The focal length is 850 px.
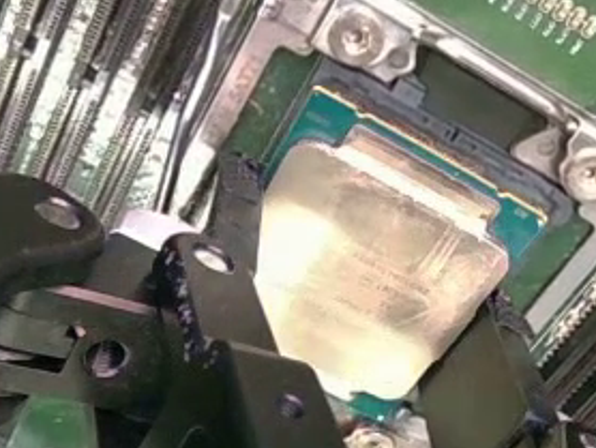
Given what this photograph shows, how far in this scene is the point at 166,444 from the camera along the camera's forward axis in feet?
0.311

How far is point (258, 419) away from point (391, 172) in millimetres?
65

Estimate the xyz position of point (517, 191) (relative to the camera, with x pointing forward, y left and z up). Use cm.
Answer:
(14.7, -3.8, 0.5)

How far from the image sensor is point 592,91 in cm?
14.4

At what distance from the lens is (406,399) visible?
16.7 cm

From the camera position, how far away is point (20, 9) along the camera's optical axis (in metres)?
0.138

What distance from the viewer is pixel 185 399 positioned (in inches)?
3.67

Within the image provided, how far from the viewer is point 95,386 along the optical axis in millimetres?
105

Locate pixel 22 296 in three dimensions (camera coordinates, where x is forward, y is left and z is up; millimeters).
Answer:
(98, 32, -9)

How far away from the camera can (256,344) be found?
9.8 cm

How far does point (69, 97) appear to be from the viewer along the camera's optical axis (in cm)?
14.5

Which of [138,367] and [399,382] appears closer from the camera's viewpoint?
[138,367]

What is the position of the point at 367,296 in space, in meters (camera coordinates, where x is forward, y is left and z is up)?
(0.142, -0.012, -0.012)

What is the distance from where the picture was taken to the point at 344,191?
13.5 cm

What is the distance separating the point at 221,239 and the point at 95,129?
4.0 centimetres

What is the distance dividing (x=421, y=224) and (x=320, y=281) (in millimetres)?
19

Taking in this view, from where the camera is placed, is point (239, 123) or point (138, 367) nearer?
point (138, 367)

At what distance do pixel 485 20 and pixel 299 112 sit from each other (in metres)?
0.033

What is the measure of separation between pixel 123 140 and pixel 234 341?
0.208 ft
